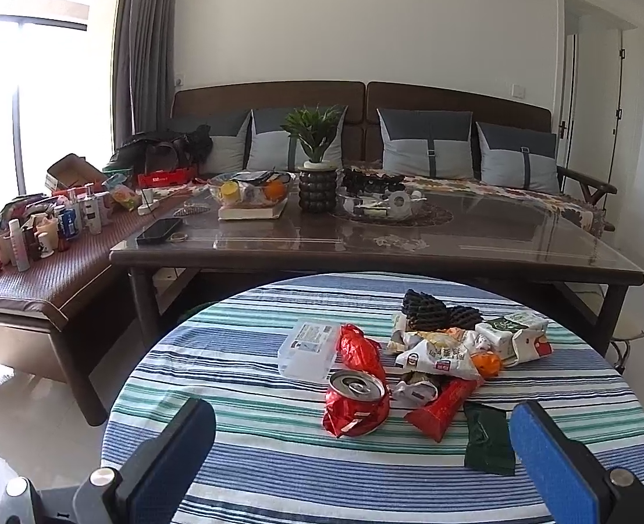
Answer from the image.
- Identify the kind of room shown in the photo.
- A living room
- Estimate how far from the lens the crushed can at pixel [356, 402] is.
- Close to 29.7 cm.
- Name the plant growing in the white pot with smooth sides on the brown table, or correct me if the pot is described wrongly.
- The pot is dark and bumpy, not smooth white.
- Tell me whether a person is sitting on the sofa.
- No, nobody is sitting on the sofa.
